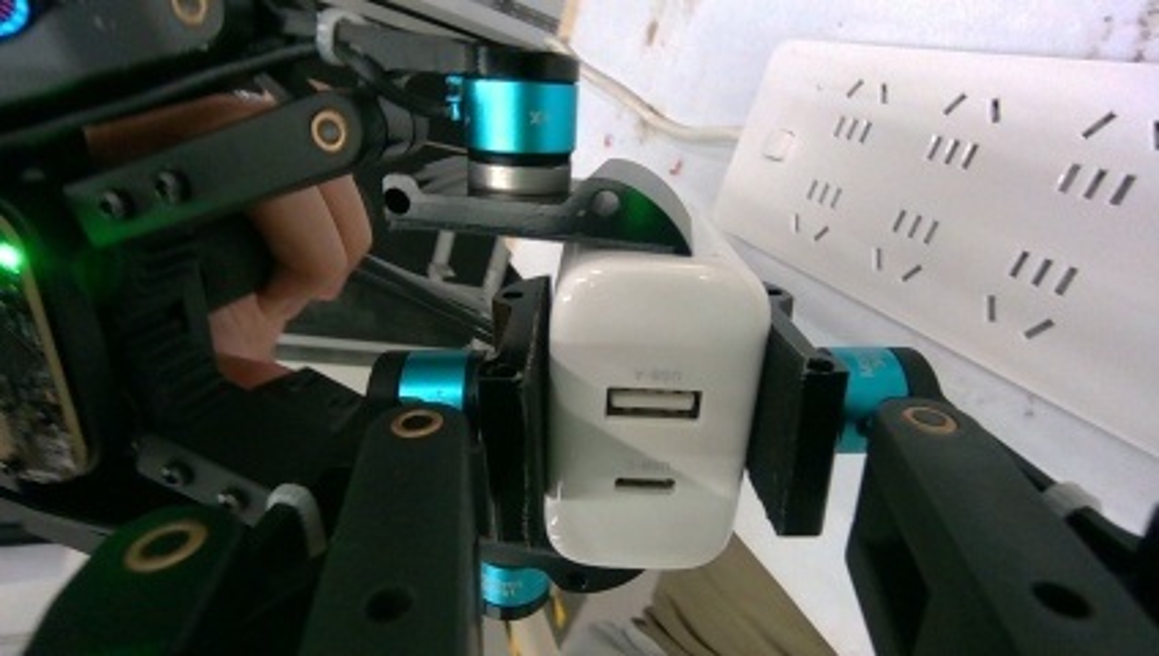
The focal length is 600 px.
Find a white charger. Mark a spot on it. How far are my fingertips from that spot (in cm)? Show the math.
Where the fingertips would meet: pixel (625, 373), depth ~ 11.2 cm
White charger: pixel (657, 315), depth ~ 8.8 cm
Ahead = object depth - fingertip depth = 8.8 - 11.2 = -2.4 cm
Right of the fingertips ~ 0.3 cm
Down from the fingertips ~ -1.0 cm
Total distance = sqrt(ahead**2 + right**2 + down**2) = sqrt((-2.4)**2 + 0.3**2 + (-1.0)**2) = 2.6 cm
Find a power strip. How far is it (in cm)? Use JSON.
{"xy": [944, 179], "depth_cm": 18.9}
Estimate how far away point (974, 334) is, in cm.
17.7
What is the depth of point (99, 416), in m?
0.102
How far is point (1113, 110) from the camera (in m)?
0.153
